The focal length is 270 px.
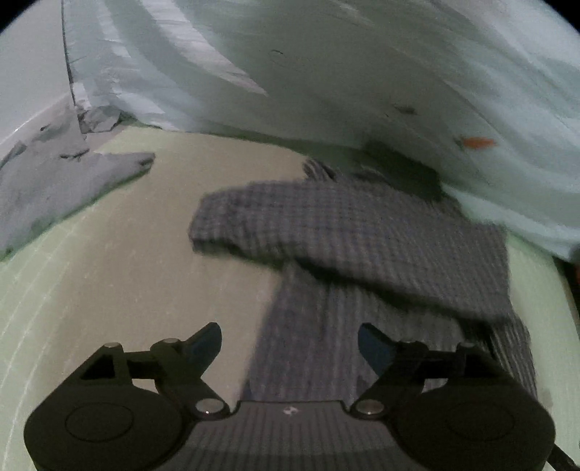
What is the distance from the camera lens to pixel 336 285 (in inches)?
10.25

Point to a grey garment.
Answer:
(54, 188)

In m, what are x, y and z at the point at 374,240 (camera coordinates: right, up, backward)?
(0.086, 0.021, -0.275)

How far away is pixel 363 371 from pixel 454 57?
1.260ft

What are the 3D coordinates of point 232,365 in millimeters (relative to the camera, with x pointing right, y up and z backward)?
(-51, -90, -211)

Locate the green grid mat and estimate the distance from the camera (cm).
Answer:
(108, 290), 22.8 cm

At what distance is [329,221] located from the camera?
0.921ft

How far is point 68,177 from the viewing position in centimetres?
29.3

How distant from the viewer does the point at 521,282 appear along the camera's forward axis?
0.362 meters

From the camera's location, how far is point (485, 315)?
24.0 centimetres

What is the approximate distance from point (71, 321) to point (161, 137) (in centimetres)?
38.3

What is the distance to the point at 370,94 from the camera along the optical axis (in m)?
0.326

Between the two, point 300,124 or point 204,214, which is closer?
point 204,214

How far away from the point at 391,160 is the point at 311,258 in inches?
11.88

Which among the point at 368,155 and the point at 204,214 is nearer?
the point at 204,214

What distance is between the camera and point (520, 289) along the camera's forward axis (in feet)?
1.139

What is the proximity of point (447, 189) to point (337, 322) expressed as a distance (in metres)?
0.387

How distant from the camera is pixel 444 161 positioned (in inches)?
15.09

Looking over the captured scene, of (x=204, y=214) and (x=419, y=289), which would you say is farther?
(x=204, y=214)
